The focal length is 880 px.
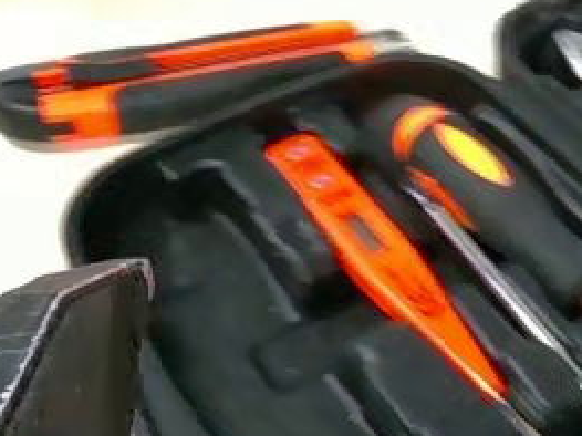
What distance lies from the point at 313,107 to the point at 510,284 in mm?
88

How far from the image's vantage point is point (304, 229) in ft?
0.80

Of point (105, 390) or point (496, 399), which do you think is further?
point (496, 399)

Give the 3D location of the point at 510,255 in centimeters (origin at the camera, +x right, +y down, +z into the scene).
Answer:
(6.0, 1.0, 23.5)

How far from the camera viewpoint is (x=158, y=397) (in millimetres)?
209

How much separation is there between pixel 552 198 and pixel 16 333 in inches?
7.79

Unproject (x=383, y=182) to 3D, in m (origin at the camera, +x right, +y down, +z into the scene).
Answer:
(0.028, -0.011, 0.263)

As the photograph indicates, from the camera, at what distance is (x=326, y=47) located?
12.68 inches

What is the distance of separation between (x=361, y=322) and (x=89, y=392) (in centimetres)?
15.5

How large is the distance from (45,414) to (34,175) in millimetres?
240

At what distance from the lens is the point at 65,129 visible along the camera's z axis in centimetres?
30.0

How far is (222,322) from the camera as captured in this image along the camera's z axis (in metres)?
0.23

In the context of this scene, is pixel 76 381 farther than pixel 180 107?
No

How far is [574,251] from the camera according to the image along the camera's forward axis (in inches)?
8.93

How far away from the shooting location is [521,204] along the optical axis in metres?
0.24

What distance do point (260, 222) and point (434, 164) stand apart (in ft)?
0.18

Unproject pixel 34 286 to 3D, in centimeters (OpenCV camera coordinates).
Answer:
(-2.3, 0.6, 8.1)

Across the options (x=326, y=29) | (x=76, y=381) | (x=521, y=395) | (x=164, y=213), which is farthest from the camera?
(x=326, y=29)

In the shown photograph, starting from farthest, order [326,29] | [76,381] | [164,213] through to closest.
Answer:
[326,29] > [164,213] > [76,381]

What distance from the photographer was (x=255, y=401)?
0.700ft

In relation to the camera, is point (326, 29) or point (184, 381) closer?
point (184, 381)

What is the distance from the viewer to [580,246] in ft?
0.75

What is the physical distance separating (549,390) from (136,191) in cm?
12.8
